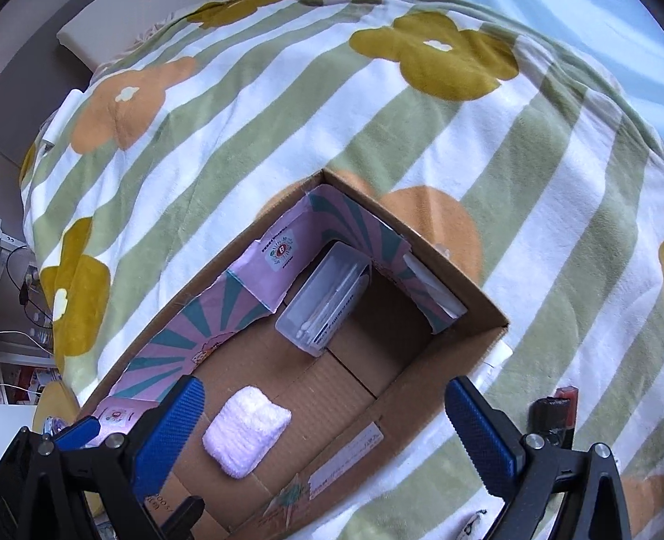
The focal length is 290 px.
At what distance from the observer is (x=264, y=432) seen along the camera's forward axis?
7.66 inches

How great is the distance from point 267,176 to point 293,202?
13.1cm

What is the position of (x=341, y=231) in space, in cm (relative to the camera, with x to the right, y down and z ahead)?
(0.7, -3.1, 22.5)

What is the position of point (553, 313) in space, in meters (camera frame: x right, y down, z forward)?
(0.221, 0.037, 0.216)

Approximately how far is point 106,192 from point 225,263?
0.340m

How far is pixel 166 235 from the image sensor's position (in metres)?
0.298

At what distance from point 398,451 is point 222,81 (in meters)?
0.501

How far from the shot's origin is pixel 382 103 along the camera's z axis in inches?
11.60

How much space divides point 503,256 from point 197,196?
34.1cm

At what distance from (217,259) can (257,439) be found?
0.471ft

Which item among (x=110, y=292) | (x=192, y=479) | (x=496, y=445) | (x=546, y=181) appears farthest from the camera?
(x=110, y=292)

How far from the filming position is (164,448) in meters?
0.065

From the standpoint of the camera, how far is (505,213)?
249 millimetres

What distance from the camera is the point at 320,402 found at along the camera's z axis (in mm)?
228

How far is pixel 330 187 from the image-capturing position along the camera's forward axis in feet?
0.639

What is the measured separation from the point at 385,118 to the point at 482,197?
0.140 meters

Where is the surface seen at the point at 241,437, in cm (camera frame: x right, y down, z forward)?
(-7.3, 13.4, 19.1)

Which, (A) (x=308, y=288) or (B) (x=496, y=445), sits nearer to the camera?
(B) (x=496, y=445)

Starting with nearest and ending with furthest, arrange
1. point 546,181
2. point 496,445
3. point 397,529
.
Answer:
1. point 496,445
2. point 397,529
3. point 546,181

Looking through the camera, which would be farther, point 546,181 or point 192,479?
point 546,181

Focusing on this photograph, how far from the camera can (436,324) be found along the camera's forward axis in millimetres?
209

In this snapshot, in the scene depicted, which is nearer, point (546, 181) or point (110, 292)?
point (546, 181)

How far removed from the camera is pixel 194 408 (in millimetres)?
92
